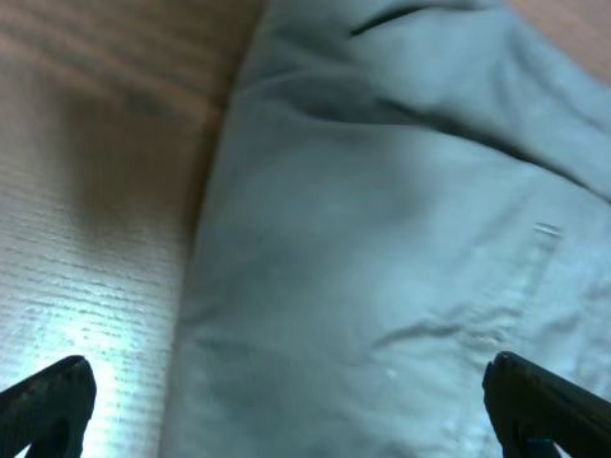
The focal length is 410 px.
(1) depth from camera for the spot at pixel <69, 130>
Measure in inches. Just the number.
Solution: 6.6
(2) Estimate how far from the lens the spot at pixel <276, 127> is. Measure in inches. Just the number.
Solution: 7.8
(3) camera to the spot at pixel <85, 256> distance pls
Measure in inches. Just the number.
Solution: 6.9
(4) At what distance from the camera does the spot at pixel <283, 150> appear? Measure in inches. Just the number.
Solution: 7.9
(5) Need the farther of the spot at pixel <144, 54> and the spot at pixel <362, 26> from the camera.
Solution: spot at pixel <362, 26>
(6) What's the length of the vector from the spot at pixel <276, 127> to the spot at pixel <144, 54>? Measure in inches. Just the number.
Solution: 2.6
(7) Estimate depth: the spot at pixel <130, 423>. Measure in inches. Just the number.
Solution: 7.4
